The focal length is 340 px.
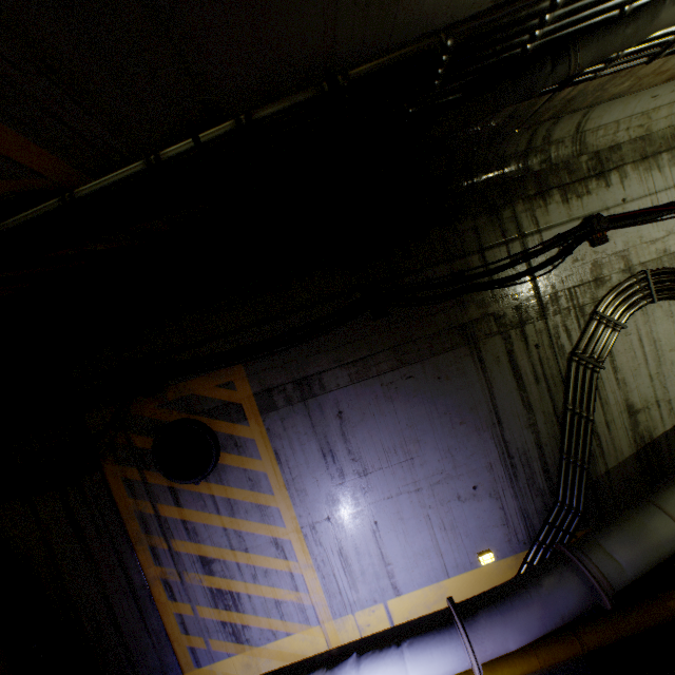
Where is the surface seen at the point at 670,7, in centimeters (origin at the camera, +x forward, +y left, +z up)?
(205, -202, 200)

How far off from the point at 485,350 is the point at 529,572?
2494 millimetres

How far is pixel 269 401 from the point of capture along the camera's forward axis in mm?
4320

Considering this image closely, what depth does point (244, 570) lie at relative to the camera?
4.42 metres

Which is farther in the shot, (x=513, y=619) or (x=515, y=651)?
(x=515, y=651)

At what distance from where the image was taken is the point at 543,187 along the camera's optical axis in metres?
4.34

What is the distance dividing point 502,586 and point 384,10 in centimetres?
499

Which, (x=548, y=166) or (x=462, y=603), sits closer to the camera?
(x=462, y=603)

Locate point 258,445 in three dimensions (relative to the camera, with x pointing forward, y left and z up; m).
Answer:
(4.34, 1.01, -1.39)

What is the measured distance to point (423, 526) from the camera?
14.8ft

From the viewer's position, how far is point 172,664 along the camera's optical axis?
4445 millimetres

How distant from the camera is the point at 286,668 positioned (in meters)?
3.59

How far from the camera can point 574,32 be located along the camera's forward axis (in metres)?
2.11

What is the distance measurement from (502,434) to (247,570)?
3813mm

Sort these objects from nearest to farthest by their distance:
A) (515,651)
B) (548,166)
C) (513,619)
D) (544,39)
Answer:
(544,39) < (513,619) < (515,651) < (548,166)

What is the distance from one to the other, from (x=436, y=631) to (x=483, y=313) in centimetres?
356

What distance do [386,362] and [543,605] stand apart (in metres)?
2.94

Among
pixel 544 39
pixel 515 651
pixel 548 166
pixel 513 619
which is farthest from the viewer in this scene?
pixel 548 166

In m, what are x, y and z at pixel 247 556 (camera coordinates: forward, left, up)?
(4.41, 1.18, -2.86)

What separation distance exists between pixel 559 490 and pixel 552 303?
2505 mm

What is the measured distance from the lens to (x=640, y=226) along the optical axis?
443 cm

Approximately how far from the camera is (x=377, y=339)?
14.3 feet
